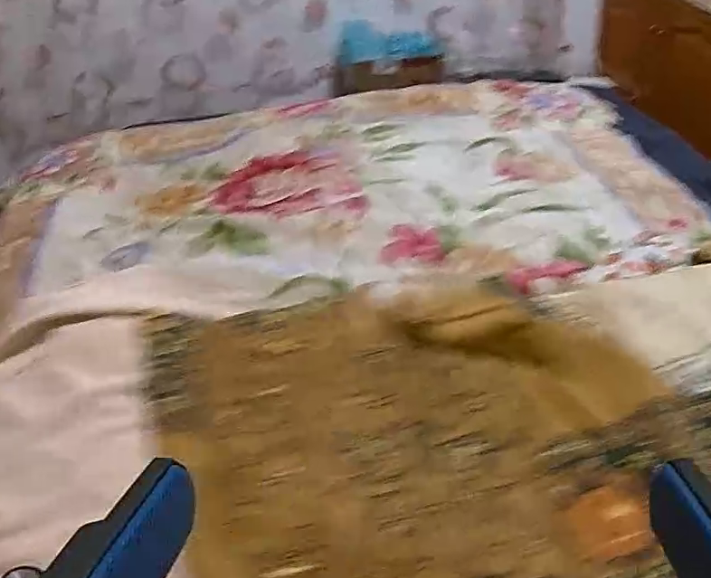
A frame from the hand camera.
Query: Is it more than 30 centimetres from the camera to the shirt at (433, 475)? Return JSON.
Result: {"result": false}
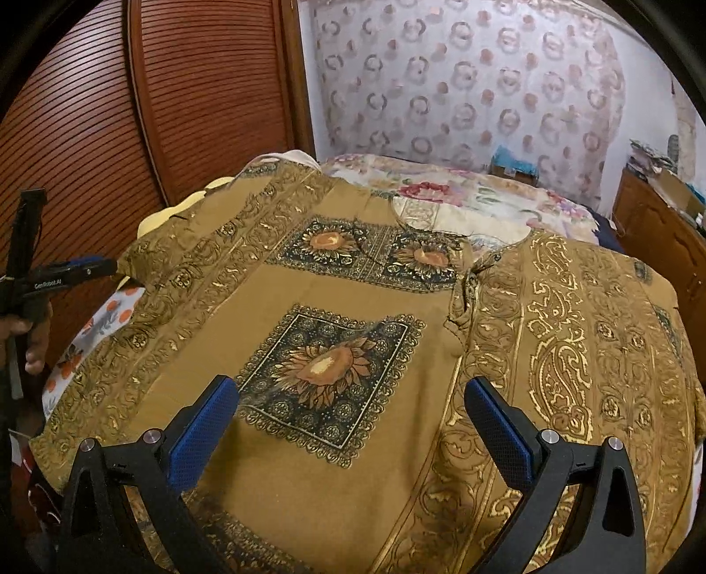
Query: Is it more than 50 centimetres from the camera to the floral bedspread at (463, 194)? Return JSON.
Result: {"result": true}
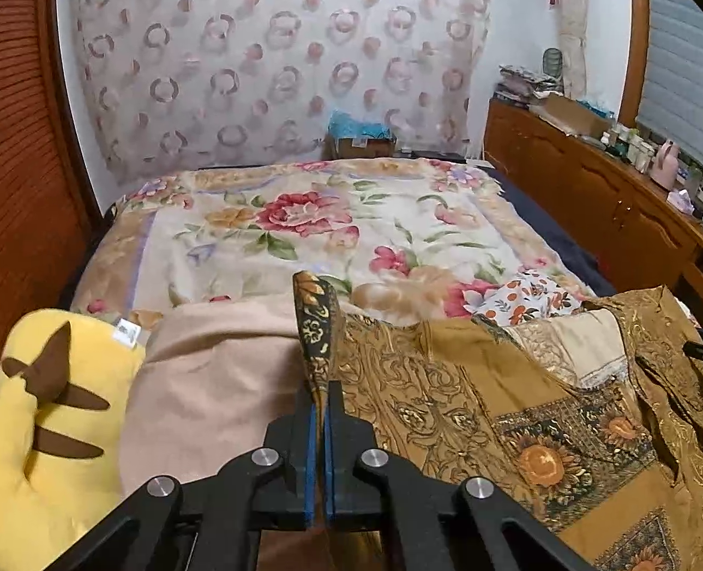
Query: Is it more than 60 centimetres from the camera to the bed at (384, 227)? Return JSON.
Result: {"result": true}
